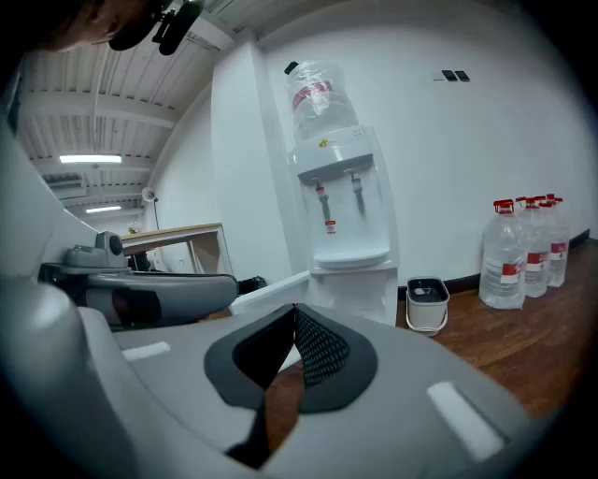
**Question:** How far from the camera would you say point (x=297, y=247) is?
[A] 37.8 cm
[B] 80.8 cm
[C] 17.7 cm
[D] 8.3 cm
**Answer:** B

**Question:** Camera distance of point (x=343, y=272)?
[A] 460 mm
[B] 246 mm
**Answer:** A

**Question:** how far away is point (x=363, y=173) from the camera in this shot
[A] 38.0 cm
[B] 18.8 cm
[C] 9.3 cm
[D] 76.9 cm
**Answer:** A

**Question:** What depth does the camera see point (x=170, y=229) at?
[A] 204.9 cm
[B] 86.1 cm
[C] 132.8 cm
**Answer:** B

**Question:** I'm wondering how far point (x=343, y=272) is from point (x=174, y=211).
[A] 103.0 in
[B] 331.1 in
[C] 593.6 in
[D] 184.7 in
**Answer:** A

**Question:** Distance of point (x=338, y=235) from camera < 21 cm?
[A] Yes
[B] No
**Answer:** B

